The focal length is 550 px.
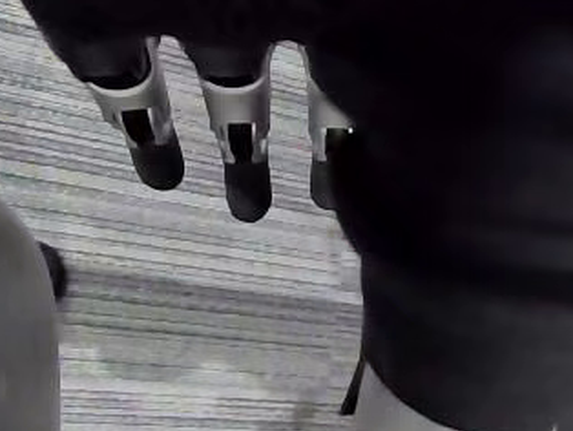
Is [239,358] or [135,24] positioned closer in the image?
[135,24]

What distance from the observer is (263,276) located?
58.6 cm

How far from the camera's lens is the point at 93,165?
558 mm

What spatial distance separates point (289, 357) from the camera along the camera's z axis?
1.918 ft

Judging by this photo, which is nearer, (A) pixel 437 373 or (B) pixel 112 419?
(A) pixel 437 373

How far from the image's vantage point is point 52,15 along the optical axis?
0.296 ft

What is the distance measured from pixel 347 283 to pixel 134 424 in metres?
0.265

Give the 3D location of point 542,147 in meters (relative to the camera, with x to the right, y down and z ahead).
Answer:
(0.028, -0.007, 0.061)

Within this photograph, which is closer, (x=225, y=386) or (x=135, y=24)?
(x=135, y=24)

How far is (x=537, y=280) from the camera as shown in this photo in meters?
0.071

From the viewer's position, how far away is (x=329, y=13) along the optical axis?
2.73 inches

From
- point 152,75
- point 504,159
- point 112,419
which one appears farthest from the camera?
point 112,419

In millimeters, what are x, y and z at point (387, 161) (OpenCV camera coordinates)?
(13, -7, 74)

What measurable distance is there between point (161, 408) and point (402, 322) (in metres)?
0.522

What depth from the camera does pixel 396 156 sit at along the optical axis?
0.072 m

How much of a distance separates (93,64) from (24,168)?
0.482m

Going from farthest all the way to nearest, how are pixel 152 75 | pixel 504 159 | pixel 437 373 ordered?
pixel 152 75
pixel 437 373
pixel 504 159

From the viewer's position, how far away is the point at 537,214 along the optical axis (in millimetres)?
65

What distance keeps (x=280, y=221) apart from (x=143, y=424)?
0.250 metres

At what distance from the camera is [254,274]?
1.912 ft

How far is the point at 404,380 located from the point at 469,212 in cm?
3.5

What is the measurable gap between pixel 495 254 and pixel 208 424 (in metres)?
0.544

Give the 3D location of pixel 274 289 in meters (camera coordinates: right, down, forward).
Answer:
(-0.012, 0.080, 0.587)
